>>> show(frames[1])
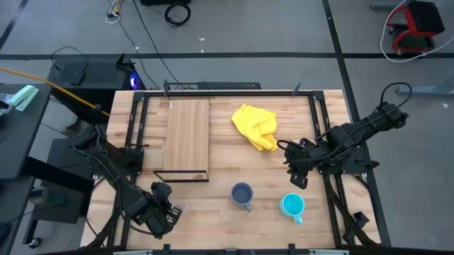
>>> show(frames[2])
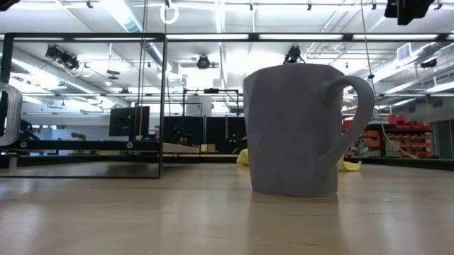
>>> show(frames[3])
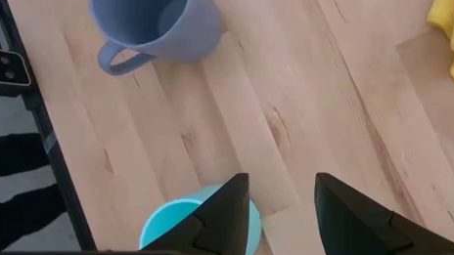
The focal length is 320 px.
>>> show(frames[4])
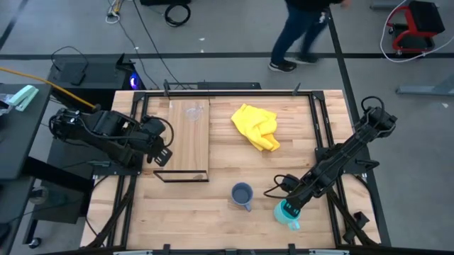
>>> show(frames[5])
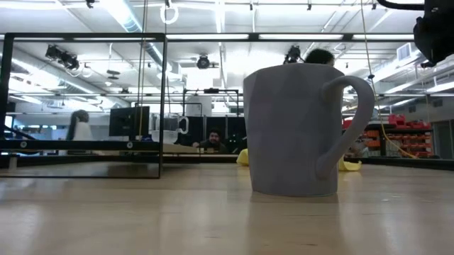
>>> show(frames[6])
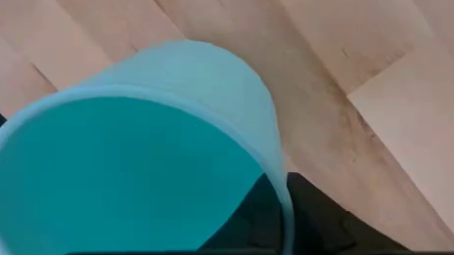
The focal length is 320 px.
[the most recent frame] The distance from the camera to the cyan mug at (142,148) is 15 centimetres.
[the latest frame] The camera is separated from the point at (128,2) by 17 centimetres.
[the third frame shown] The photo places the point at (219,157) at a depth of 33 centimetres.
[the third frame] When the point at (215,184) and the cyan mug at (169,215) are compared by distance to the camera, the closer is the cyan mug at (169,215).
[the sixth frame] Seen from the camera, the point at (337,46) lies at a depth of 14 centimetres.
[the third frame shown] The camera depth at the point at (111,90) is 37 centimetres.
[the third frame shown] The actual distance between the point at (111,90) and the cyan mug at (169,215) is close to 18 centimetres.
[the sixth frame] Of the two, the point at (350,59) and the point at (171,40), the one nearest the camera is the point at (350,59).
